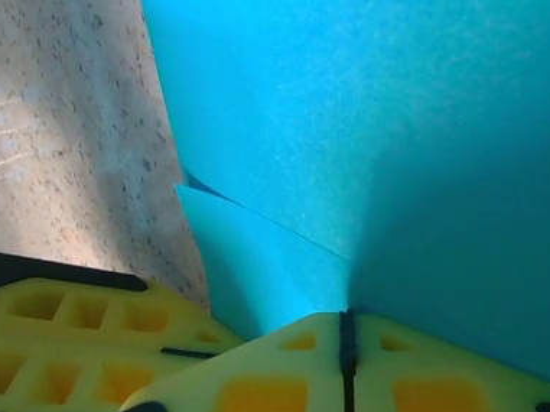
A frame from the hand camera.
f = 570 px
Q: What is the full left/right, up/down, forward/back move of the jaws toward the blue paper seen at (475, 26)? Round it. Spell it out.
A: right by zero inches; up by two inches; back by zero inches
